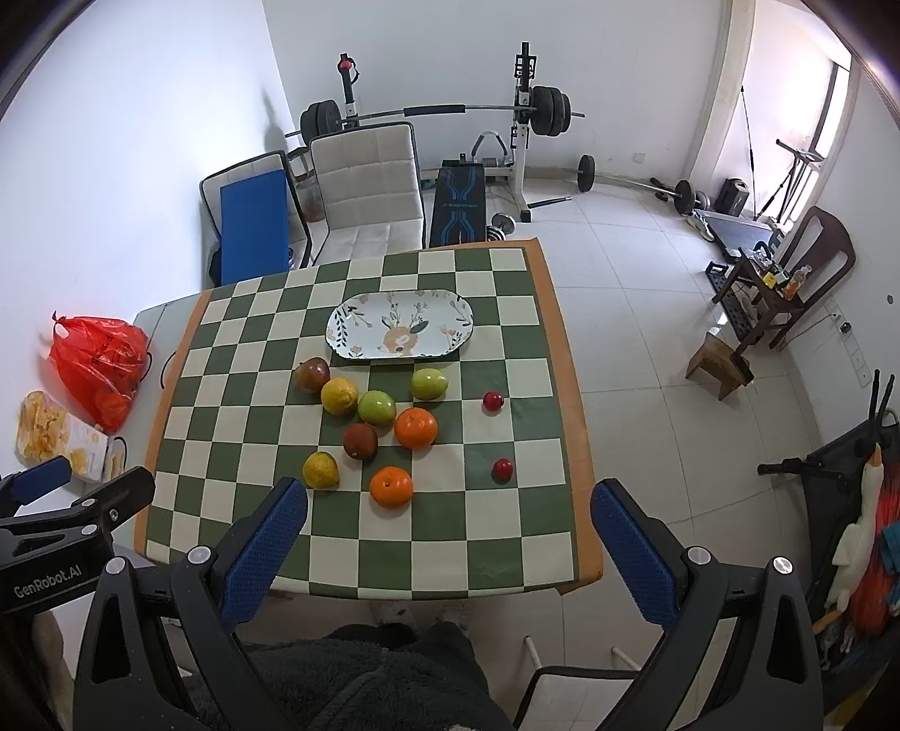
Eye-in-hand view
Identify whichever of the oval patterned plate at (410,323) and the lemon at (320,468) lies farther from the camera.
The oval patterned plate.
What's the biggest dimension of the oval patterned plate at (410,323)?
0.274 meters.
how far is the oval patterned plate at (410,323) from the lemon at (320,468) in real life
0.311 meters.
